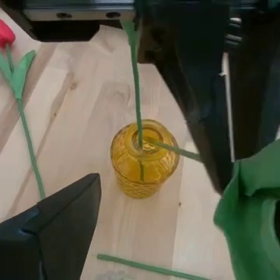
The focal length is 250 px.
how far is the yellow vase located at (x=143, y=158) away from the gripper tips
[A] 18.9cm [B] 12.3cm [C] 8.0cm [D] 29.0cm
B
